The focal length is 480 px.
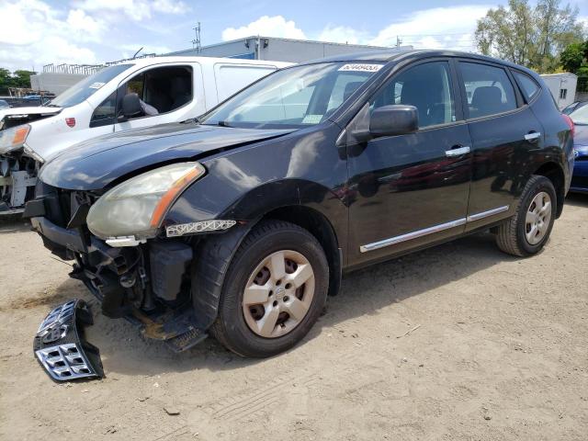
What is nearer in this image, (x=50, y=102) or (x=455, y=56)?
(x=455, y=56)

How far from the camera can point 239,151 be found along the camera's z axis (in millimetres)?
2678

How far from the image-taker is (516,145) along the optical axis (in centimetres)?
410

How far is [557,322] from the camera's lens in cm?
338

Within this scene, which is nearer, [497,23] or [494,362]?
[494,362]

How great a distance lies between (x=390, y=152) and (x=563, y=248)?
2894mm

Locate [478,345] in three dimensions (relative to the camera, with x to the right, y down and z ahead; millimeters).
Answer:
(1159, 789, 3033)

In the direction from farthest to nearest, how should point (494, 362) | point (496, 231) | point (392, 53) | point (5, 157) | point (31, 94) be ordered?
point (31, 94) → point (5, 157) → point (496, 231) → point (392, 53) → point (494, 362)

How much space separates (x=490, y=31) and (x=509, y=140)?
49355 millimetres

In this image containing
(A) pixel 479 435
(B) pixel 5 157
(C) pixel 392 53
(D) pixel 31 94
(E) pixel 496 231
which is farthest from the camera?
(D) pixel 31 94

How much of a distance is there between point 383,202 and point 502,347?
117cm

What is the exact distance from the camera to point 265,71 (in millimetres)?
7695

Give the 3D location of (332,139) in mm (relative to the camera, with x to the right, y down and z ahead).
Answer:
(234, -499, 2955)

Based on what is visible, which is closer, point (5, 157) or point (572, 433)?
point (572, 433)

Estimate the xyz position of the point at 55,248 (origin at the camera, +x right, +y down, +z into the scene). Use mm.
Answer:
(-1518, 178, 3068)

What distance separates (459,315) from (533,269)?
54.0 inches

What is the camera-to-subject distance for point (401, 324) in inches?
131

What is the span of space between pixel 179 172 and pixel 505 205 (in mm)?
2946

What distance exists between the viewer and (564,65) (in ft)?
113

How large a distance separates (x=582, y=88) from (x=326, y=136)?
33191 mm

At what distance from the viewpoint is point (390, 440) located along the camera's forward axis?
2205 mm

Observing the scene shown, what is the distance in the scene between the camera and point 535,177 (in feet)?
14.5

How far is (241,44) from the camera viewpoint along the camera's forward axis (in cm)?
1273
